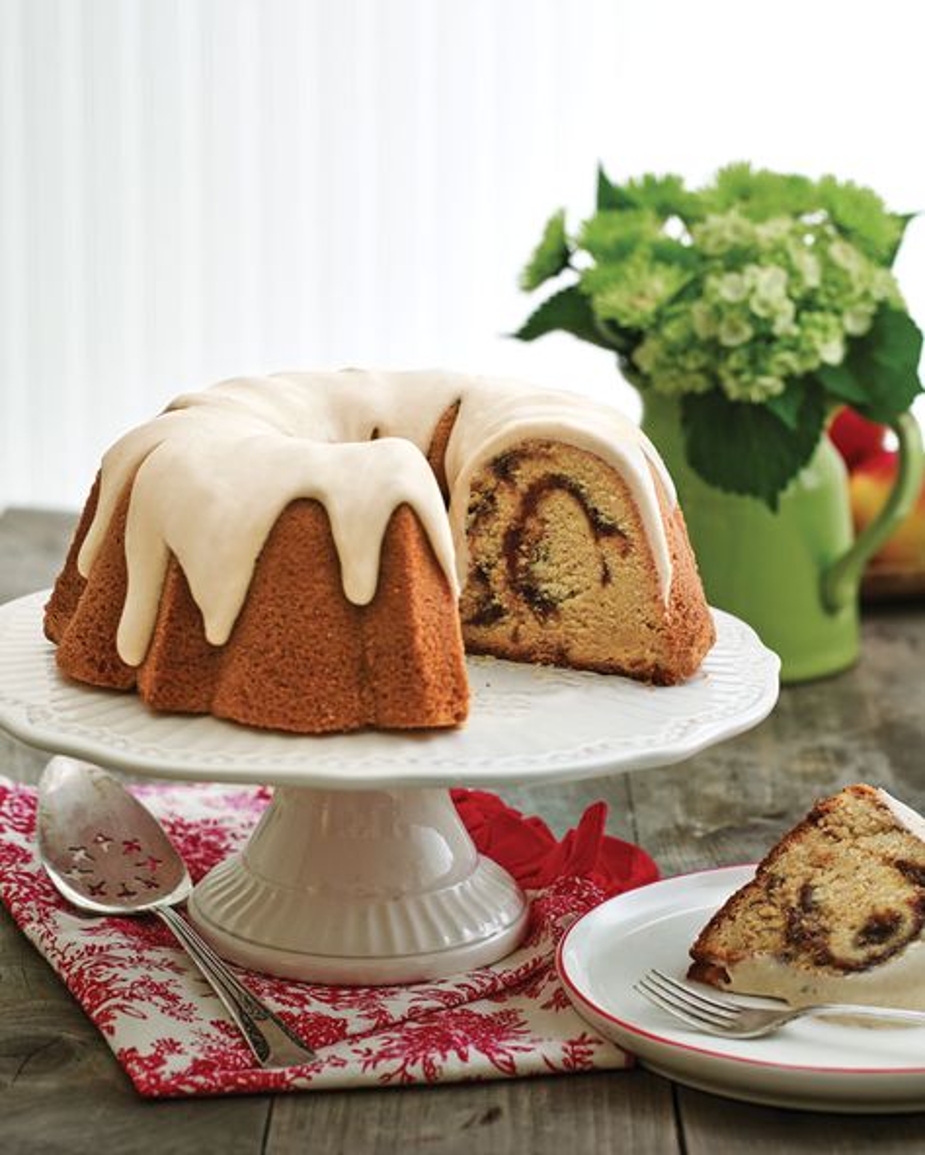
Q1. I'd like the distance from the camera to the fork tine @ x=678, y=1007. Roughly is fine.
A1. 95 cm or so.

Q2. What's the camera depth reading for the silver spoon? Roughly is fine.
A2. Around 109 cm.

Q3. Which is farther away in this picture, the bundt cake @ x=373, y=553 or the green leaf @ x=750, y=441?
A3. The green leaf is deeper.

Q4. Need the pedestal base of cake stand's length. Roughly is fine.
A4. Best guess, 12 cm.

